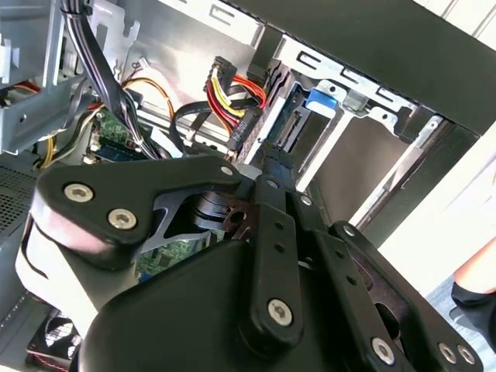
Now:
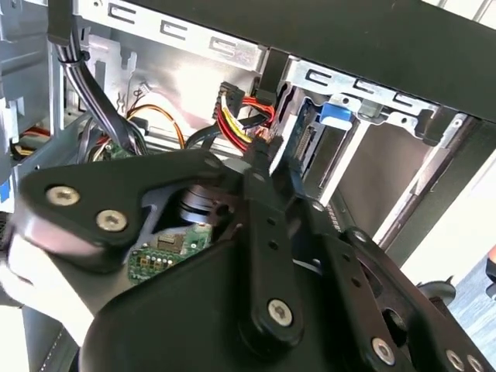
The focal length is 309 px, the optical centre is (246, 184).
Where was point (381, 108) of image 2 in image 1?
[365, 102]
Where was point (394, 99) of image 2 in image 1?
[377, 92]
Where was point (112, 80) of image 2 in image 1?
[112, 45]
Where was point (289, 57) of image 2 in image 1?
[283, 36]
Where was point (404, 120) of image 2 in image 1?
[384, 116]
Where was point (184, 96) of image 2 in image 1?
[181, 76]
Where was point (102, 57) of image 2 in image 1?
[105, 21]
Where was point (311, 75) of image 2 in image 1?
[302, 57]
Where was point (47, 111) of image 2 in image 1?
[41, 70]
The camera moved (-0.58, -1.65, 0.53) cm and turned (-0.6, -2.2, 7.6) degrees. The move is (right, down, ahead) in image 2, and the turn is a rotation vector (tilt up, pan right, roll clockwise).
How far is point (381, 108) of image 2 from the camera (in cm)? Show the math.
Same point in image 1: (365, 102)
Lens distortion: small
Corrected for the turn = (365, 102) rotated by (0.6, 2.2, -7.6) degrees = (367, 81)
Parallax in y = 81 - 108 = -27 px
Pixels from centre = 81 - 184 = -103 px
Depth = (focal length * move down - pixels from centre * move ahead) / parallax = (309 * (-1.65) - (-103) * 0.53) / (-27) = (-509.85 - (-54.59)) / (-27) = -455.26 / (-27) = 16.9 cm
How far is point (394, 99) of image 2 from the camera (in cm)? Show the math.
Same point in image 1: (377, 92)
Lens distortion: small
Corrected for the turn = (377, 92) rotated by (0.6, 2.2, -7.6) degrees = (378, 69)
Parallax in y = 69 - 99 = -30 px
Pixels from centre = 69 - 184 = -115 px
Depth = (focal length * move down - pixels from centre * move ahead) / parallax = (309 * (-1.65) - (-115) * 0.53) / (-30) = (-509.85 - (-60.95)) / (-30) = -448.9 / (-30) = 15.0 cm
